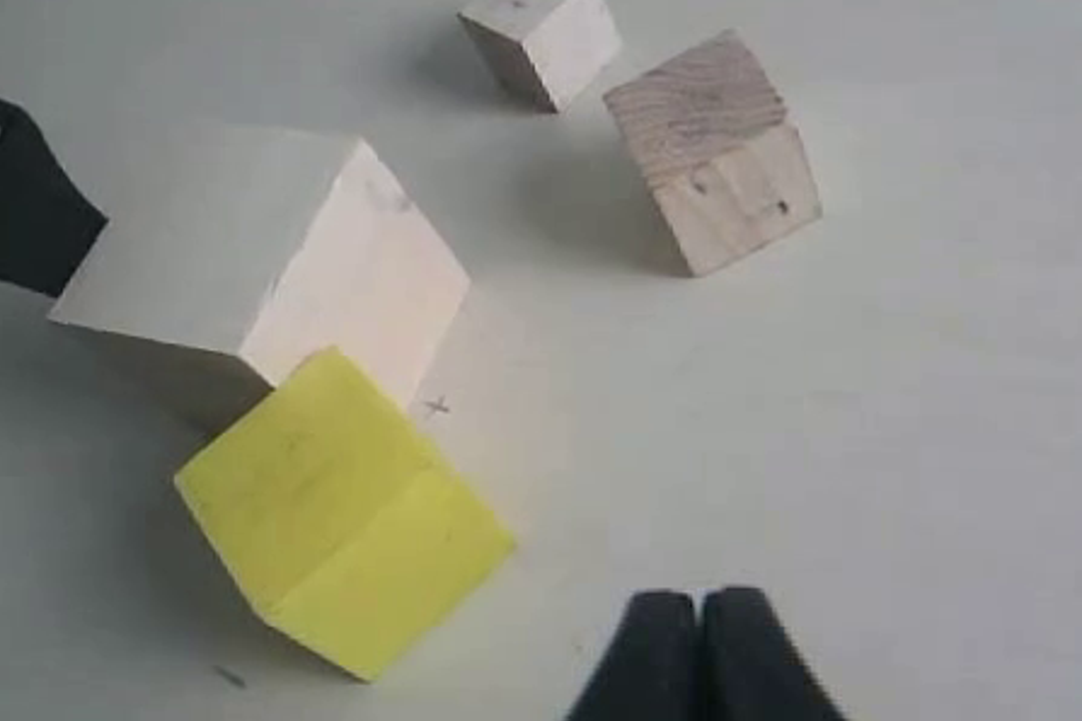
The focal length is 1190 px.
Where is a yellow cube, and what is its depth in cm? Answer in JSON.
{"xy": [340, 521], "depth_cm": 31.7}
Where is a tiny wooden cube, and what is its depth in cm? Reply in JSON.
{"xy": [712, 139], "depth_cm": 36.7}
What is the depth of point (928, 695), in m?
0.311
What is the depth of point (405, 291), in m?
0.397
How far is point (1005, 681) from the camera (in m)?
0.308
